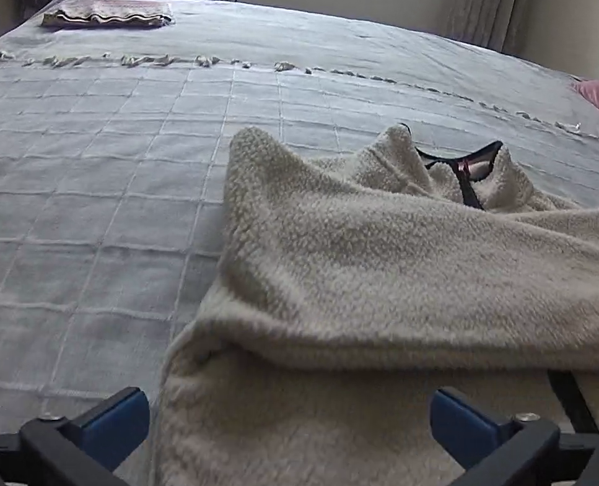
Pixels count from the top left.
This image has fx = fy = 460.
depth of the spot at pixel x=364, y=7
86.0 inches

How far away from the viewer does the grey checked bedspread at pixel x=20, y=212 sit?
13.9 inches

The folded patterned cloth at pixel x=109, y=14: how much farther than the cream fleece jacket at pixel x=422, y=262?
23.6 inches

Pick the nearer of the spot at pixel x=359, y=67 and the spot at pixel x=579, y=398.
the spot at pixel x=579, y=398

